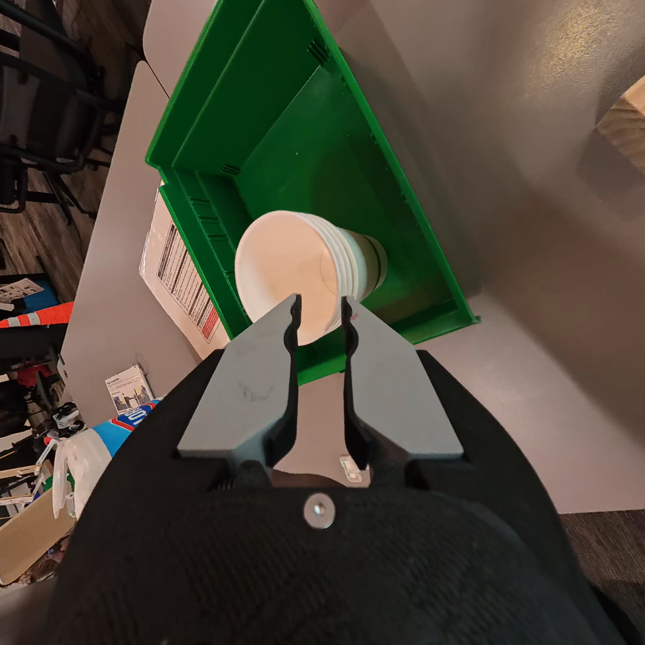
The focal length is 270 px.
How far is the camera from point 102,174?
1.97 meters

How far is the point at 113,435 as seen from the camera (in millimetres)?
335

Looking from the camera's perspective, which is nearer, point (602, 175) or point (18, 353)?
point (602, 175)

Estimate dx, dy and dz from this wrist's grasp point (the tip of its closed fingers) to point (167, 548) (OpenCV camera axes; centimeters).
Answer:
(-2.5, 5.2, -10.8)

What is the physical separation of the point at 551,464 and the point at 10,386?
6.78 m

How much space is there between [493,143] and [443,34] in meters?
0.09

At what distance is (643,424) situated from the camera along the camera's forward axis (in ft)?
0.67

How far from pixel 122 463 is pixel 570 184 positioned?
291 millimetres

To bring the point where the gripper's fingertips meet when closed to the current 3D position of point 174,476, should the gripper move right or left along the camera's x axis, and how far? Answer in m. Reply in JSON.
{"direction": "left", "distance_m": 0.032}

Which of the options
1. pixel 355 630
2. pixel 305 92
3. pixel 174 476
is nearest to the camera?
pixel 355 630

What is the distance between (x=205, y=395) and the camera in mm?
77

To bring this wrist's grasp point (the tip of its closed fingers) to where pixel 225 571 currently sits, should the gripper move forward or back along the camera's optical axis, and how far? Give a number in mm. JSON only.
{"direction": "back", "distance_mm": 110}

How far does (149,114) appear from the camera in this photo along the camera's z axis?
0.42 m

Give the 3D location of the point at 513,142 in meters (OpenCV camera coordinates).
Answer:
(0.145, -0.136, 0.205)

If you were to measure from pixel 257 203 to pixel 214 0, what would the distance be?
0.22 metres

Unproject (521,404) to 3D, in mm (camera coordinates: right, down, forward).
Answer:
(180, 74, 244)

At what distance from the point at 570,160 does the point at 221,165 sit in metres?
0.34

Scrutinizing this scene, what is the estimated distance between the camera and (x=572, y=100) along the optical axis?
184 mm

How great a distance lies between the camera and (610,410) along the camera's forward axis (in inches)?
8.33

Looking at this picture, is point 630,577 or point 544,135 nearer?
point 544,135

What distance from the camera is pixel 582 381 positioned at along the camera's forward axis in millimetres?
217

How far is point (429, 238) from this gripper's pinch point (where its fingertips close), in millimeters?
72

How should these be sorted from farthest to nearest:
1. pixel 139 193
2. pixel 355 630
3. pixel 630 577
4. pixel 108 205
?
1. pixel 630 577
2. pixel 108 205
3. pixel 139 193
4. pixel 355 630

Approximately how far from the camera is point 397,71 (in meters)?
0.23

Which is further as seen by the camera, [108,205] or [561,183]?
[108,205]

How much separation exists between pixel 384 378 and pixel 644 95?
0.20 metres

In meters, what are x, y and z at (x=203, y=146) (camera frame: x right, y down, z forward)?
(-0.130, -0.193, 0.296)
